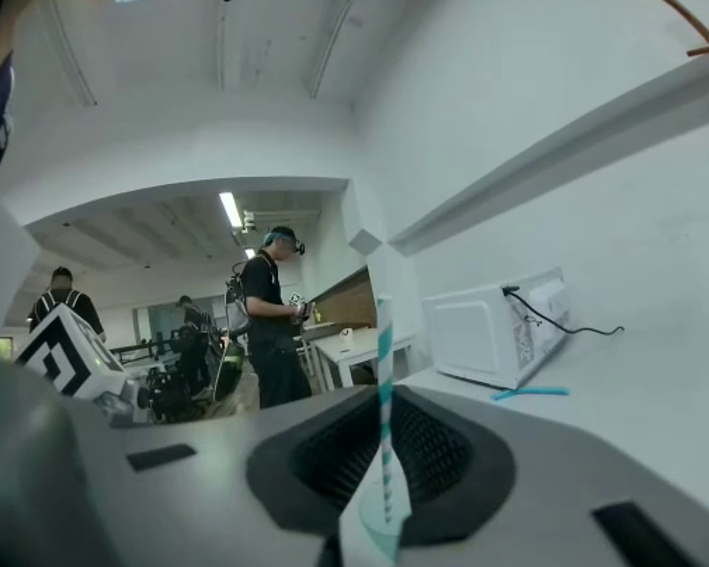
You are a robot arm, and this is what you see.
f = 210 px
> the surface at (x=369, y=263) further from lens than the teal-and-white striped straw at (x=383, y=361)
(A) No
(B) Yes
B
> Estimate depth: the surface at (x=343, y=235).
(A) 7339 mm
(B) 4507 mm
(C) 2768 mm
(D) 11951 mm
C
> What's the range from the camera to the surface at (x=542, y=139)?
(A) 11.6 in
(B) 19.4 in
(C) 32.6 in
B
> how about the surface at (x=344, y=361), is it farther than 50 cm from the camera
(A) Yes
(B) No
A
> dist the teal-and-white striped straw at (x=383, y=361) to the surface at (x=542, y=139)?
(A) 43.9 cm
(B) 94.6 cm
B
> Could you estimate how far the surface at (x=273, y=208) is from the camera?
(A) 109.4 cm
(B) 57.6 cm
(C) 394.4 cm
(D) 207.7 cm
C
